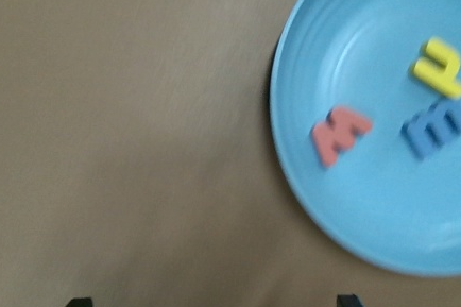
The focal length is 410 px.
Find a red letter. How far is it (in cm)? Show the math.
Location: (340, 134)
Opposite edges: (317, 151), (357, 114)
Apparent span = sqrt((357 - 317)^2 + (151 - 114)^2) = 54 px
True span: about 3.2 cm
Depth = focal length * true span / apparent span = 410 * 3.2 / 54 = 24.3 cm
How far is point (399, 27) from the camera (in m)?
0.244
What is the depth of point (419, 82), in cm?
24.6
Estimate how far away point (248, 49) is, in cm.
24.2
